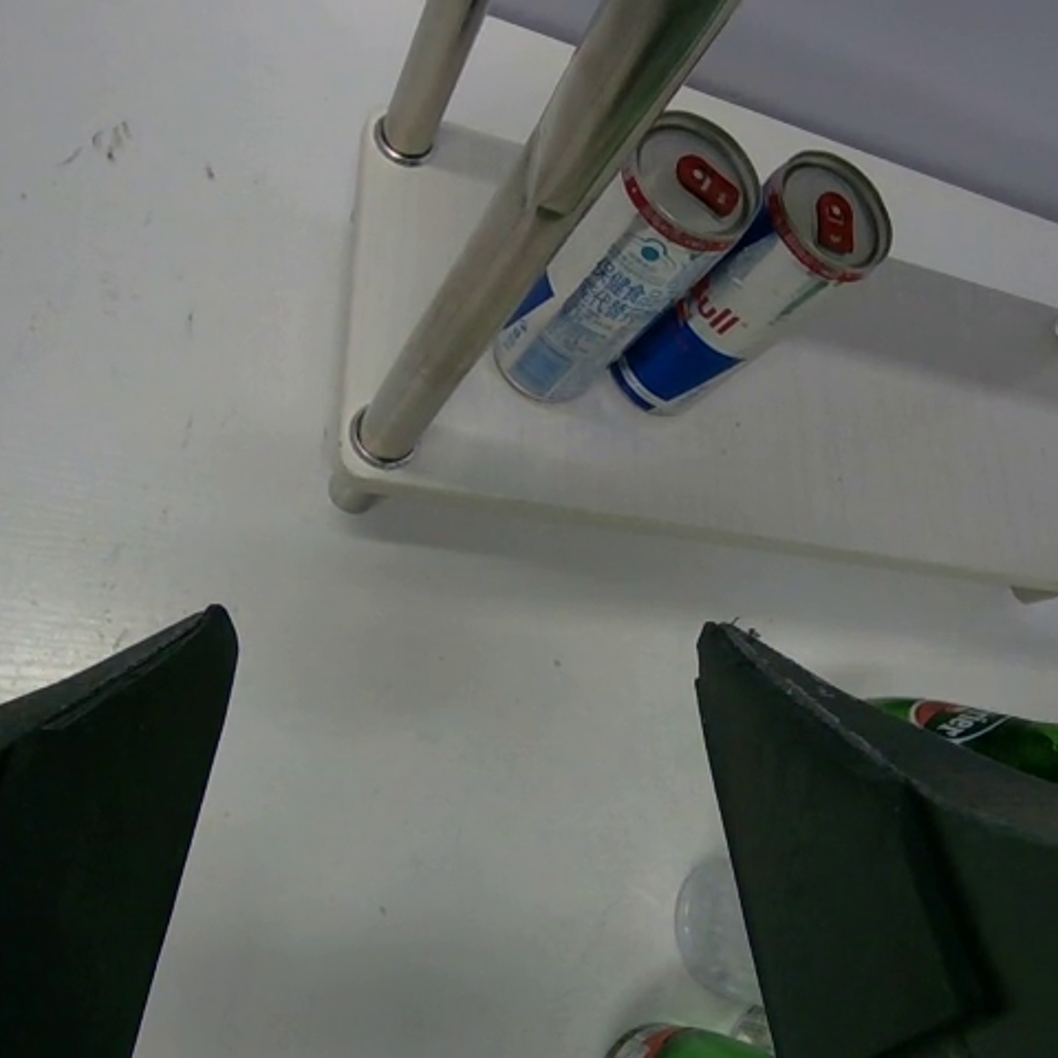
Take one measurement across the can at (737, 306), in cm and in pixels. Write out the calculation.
Real size ≈ 13.4 cm
Edge pixels: (639, 405), (865, 179)
Apparent size = √((865 - 639)² + (405 - 179)²) = 320 px
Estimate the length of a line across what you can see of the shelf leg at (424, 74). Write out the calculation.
Real size ≈ 2.4 cm
Edge pixels: (403, 66), (454, 86)
Apparent size = √((454 - 403)² + (86 - 66)²) = 55 px
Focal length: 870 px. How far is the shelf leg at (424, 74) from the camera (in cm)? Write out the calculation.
Distance from the camera = focal length × real size / apparent size = 870 × 2.4 / 55 = 38.0 cm
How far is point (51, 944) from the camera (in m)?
0.091
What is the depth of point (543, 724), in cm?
42.6
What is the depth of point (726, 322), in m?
0.352
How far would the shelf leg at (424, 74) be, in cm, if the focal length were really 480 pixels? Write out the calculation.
Distance from the camera = focal length × real size / apparent size = 480 × 2.4 / 55 = 20.9 cm
